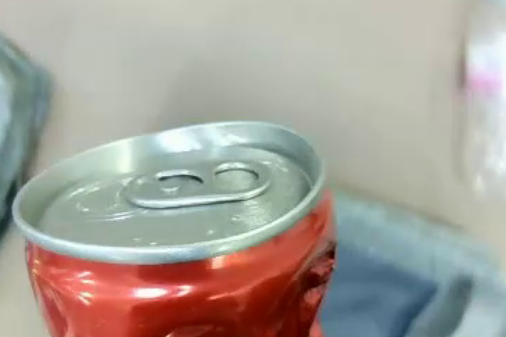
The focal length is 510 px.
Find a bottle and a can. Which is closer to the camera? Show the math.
Bottle: pixel (502, 61), depth ≈ 29.7 cm
Can: pixel (182, 243), depth ≈ 10.0 cm
Comparison: 10.0 < 29.7
Answer: can
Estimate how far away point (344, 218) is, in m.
0.285
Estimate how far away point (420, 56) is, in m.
0.339
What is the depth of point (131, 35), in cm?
32.9
